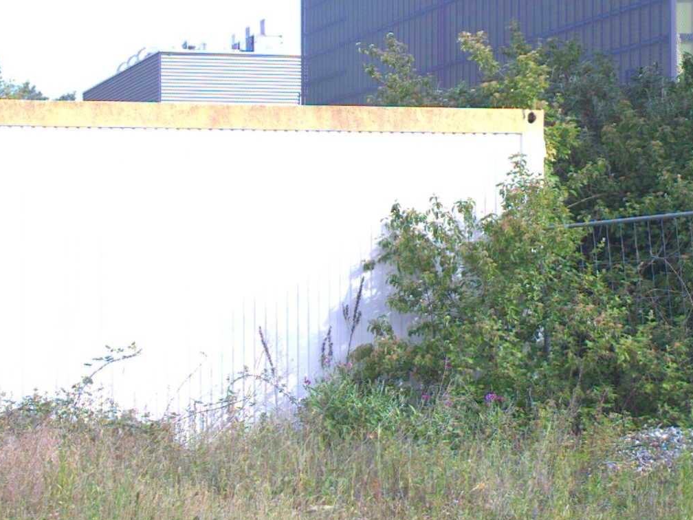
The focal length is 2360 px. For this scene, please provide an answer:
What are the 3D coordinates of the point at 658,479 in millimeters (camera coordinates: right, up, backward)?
(1954, -1360, -14691)

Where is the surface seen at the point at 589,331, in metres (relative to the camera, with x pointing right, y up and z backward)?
(1.72, -0.50, -16.62)

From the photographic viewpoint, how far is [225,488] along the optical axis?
586 inches

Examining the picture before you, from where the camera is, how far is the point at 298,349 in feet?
58.4

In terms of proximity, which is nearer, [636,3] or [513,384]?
[513,384]

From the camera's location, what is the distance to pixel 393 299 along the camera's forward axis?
18.0 meters

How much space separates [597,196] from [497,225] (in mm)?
1925

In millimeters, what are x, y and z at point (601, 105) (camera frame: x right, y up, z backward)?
(2285, 1375, -21134)

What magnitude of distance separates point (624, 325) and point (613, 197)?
142 inches

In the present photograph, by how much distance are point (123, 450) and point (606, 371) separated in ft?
11.6

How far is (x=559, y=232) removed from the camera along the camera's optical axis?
17.5 m

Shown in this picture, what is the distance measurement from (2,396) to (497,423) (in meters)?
3.63

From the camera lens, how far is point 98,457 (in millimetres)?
15235

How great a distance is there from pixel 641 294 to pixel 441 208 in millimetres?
1701

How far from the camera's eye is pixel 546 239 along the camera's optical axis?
57.6ft

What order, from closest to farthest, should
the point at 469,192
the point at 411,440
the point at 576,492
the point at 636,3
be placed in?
1. the point at 576,492
2. the point at 411,440
3. the point at 469,192
4. the point at 636,3

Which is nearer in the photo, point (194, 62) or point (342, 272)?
point (342, 272)

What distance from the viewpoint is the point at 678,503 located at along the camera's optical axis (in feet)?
46.8

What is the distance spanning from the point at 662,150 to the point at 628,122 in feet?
3.44

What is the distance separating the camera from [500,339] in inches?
688

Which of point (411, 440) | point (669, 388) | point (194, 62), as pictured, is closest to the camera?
point (411, 440)

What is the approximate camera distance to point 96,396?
16.9 metres

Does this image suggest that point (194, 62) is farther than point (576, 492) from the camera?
Yes
